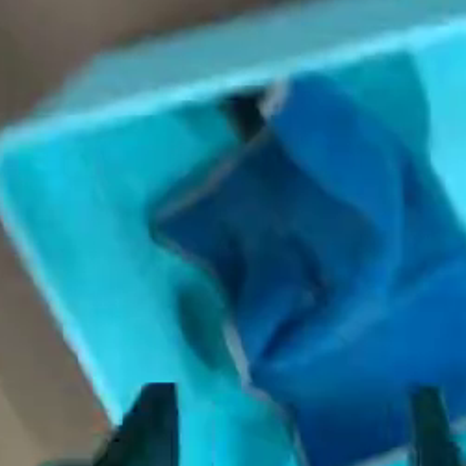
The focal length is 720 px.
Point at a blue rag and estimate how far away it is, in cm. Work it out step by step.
Pixel: (340, 257)
Edges: (228, 338), (448, 207)
Size in pixels = √((448 − 228)² + (338 − 207)²) = 256 px
Physical size ≈ 11.3 cm
Distance = focal length × physical size / size in pixels = 720 × 11.3 / 256 = 31.8 cm
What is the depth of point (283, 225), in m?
0.298
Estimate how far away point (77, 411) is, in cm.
38.7
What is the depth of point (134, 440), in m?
0.123
